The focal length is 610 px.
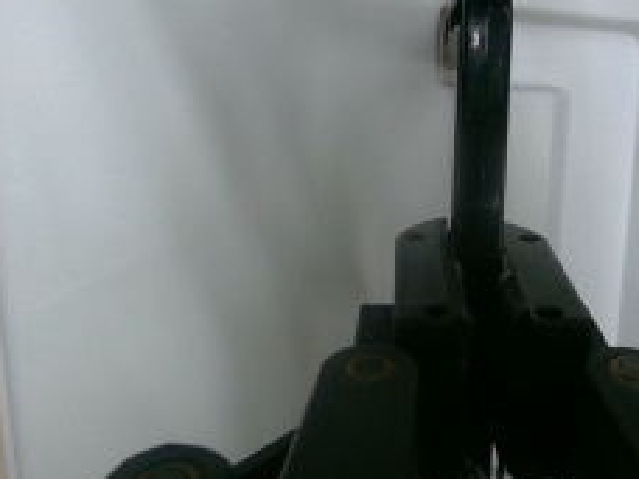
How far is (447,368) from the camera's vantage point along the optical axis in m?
0.08

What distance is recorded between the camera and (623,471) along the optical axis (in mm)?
58

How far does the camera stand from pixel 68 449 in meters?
0.19

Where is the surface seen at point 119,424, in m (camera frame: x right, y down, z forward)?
(-0.060, 0.057, 0.194)

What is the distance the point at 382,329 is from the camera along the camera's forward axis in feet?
0.30

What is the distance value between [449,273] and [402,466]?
0.04 meters

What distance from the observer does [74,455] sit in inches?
7.62

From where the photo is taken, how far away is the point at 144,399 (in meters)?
0.19

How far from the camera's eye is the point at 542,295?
8.1 cm

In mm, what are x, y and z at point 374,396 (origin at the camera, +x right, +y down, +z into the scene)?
(6, 18, 69)

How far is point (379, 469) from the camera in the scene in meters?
0.06

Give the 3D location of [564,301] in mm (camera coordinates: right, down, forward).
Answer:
(34, 8, 79)

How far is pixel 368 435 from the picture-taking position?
62mm
